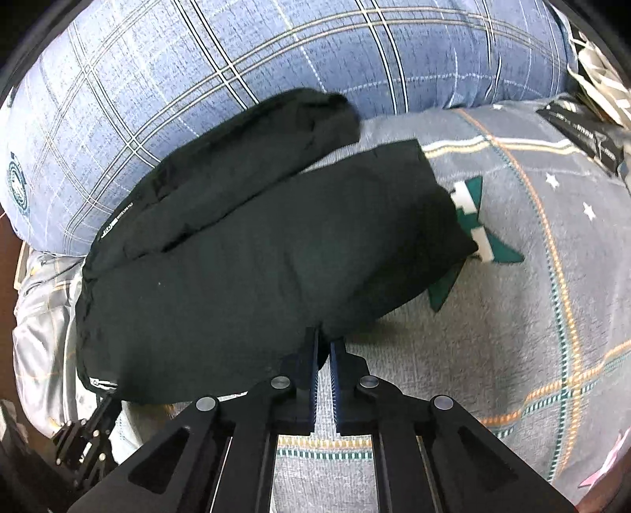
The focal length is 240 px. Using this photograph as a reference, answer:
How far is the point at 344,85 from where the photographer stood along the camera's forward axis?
0.709 feet

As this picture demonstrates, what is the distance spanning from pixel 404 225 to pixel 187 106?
0.286m

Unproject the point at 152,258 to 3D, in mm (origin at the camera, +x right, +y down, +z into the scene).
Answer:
(-188, -14, 222)

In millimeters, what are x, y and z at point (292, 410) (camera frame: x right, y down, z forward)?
(-9, 46, 70)

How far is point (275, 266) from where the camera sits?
16.7 cm

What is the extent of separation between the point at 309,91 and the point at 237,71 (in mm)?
87

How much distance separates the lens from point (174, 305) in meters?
0.186

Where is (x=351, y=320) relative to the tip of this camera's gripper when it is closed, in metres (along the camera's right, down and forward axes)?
(0.017, -0.007, 0.014)

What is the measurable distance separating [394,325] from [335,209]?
0.288 feet

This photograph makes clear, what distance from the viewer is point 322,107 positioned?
0.225 metres

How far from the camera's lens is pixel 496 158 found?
0.162 meters

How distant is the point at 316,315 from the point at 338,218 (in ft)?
0.219

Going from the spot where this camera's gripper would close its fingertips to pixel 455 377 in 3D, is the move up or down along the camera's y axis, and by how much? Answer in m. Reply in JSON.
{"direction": "down", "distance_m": 0.026}

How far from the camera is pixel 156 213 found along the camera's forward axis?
0.233m

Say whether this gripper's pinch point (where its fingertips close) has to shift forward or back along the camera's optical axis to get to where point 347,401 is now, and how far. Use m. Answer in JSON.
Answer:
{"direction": "back", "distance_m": 0.056}

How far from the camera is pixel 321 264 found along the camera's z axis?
15.5cm

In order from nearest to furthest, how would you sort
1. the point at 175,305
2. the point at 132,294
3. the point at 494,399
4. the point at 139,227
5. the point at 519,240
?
the point at 494,399 < the point at 519,240 < the point at 175,305 < the point at 132,294 < the point at 139,227

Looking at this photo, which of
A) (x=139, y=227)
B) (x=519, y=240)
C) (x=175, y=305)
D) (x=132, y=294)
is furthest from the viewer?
(x=139, y=227)

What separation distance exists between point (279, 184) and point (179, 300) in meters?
0.138

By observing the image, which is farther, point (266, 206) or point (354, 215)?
point (266, 206)

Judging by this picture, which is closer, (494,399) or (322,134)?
(494,399)

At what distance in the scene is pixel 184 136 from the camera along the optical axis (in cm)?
24.9

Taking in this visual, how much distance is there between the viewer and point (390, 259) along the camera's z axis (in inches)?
5.73

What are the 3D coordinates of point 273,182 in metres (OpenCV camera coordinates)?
(-0.046, -0.084, 0.218)

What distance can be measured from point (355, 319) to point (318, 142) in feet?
0.590

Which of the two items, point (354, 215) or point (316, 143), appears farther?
point (316, 143)

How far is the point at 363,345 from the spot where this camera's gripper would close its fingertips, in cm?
2.7
